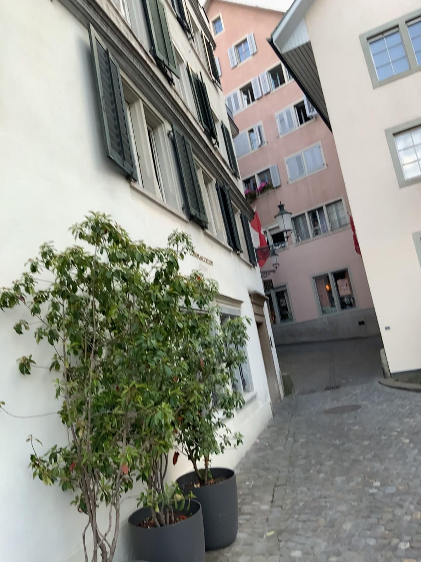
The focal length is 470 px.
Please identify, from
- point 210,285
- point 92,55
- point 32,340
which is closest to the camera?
point 32,340

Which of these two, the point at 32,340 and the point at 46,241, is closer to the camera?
the point at 32,340

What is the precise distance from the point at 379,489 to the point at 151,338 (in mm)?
3138

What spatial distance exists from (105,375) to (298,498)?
2.82 meters

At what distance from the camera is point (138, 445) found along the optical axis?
2.60 m

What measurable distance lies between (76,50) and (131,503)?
399 cm

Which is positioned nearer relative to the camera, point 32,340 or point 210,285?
point 32,340

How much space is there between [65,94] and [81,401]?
8.93ft

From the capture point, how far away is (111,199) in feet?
14.7

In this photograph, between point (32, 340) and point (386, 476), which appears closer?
point (32, 340)

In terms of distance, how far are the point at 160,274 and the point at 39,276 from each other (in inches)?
33.9

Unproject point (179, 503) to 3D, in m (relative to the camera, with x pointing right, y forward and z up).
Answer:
(-0.24, 3.57, -1.70)

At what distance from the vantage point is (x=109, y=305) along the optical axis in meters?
2.69

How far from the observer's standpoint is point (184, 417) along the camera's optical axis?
127 inches

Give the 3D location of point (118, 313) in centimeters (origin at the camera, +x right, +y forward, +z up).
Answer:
(-53, 270, -20)

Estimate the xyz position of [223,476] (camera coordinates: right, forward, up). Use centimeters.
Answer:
(11, 407, -170)

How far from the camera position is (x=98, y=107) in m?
4.60

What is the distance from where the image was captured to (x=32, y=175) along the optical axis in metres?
3.45

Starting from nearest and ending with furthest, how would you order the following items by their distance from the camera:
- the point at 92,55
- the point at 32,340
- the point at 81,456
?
the point at 81,456 → the point at 32,340 → the point at 92,55

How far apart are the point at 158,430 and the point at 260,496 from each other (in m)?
2.71

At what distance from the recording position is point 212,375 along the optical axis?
3.55 meters

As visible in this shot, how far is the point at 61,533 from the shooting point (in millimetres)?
2928

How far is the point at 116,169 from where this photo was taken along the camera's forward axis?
4707 millimetres
